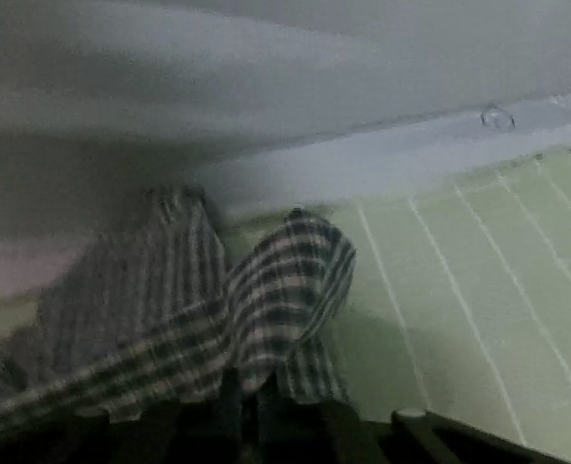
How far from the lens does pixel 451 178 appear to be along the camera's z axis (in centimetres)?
35.7

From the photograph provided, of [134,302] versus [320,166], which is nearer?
[134,302]

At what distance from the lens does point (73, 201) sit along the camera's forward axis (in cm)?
36.2

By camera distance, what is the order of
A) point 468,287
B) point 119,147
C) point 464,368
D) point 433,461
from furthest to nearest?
point 119,147 > point 468,287 > point 464,368 > point 433,461

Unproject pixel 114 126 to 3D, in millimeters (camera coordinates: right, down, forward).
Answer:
(-124, -78, 329)

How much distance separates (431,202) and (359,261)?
78 millimetres

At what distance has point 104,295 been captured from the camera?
10.92 inches

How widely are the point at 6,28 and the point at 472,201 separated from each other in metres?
0.349

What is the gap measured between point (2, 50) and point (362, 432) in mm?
327

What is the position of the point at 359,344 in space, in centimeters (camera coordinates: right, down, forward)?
(4.1, 6.1, 25.6)

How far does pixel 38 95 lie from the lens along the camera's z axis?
0.300 meters

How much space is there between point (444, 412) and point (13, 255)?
1.172 ft

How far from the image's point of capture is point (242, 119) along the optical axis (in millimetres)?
344

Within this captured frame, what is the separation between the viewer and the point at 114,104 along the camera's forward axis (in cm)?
31.7

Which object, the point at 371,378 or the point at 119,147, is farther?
the point at 119,147

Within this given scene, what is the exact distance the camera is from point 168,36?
29.0 centimetres

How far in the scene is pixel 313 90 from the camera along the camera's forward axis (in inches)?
13.25

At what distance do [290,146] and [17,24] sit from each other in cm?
22.1

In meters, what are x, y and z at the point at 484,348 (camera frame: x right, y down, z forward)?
(0.107, 0.060, 0.234)

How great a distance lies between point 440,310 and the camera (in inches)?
10.30

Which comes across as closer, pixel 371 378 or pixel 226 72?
pixel 371 378

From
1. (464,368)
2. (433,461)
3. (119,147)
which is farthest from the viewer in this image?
(119,147)

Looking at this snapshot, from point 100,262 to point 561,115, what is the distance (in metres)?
0.396
